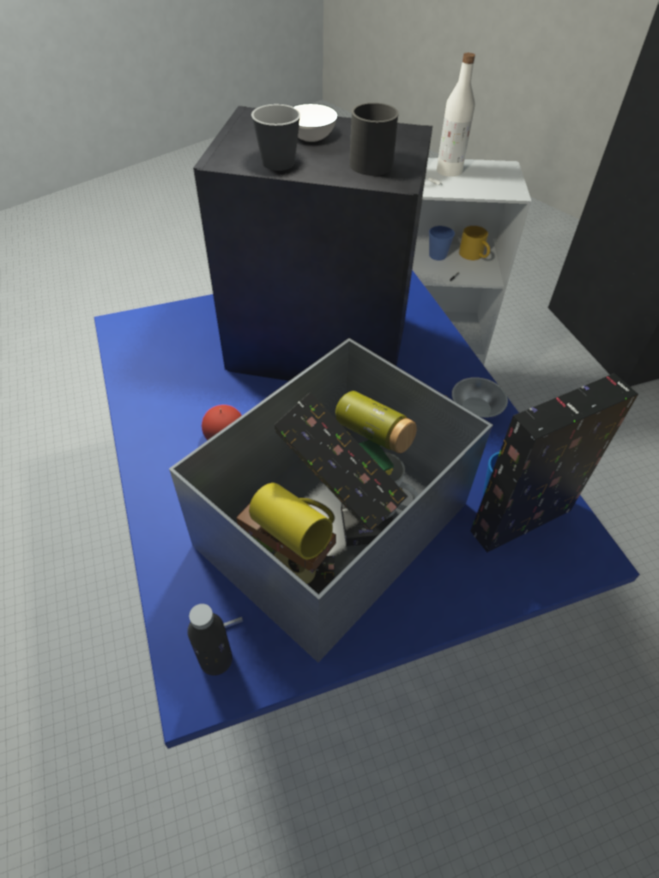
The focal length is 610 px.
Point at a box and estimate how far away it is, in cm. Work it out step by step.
Pixel: (340, 462)
Edge pixels: (291, 409), (389, 515)
Size in the image = √((389 - 291)² + (515 - 409)²) = 144 px
Real size ≈ 21.0 cm
Distance = focal length × real size / size in the image = 610 × 21.0 / 144 = 89.0 cm
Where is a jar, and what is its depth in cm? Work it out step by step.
Pixel: (376, 422)
Edge pixels: (338, 403), (412, 440)
Size in the image = √((412 - 338)² + (440 - 403)²) = 83 px
Real size ≈ 13.7 cm
Distance = focal length × real size / size in the image = 610 × 13.7 / 83 = 100.7 cm
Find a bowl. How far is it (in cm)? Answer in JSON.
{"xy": [315, 118], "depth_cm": 108.5}
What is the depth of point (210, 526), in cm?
91.0
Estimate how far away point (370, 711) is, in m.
1.618
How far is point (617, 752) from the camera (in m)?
1.564
